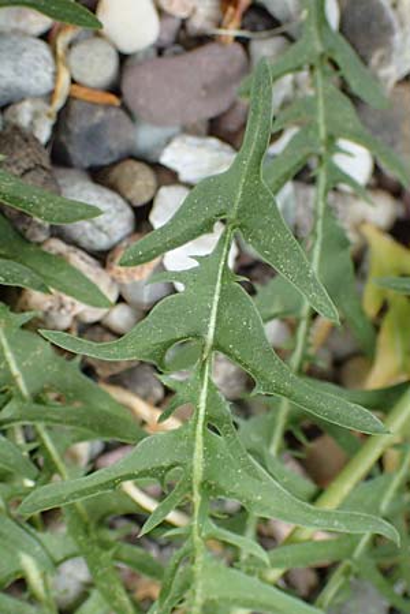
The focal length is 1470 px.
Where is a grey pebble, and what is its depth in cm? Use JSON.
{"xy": [100, 224], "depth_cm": 39.9}
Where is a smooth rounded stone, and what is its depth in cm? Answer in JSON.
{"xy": [185, 85], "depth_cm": 41.0}
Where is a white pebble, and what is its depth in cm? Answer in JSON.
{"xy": [197, 157], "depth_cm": 41.3}
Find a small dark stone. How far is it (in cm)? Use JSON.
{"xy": [92, 134], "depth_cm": 40.3}
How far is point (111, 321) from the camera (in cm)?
41.1
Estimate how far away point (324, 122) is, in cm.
39.6
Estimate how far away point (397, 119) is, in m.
0.44
